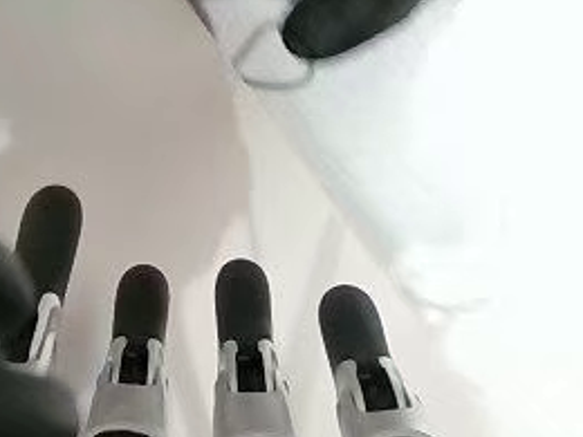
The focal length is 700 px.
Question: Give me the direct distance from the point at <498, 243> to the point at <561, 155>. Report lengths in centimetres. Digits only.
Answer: 8.2

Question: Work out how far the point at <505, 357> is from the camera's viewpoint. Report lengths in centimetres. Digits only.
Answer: 62.3

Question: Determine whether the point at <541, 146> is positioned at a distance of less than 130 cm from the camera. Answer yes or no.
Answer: yes

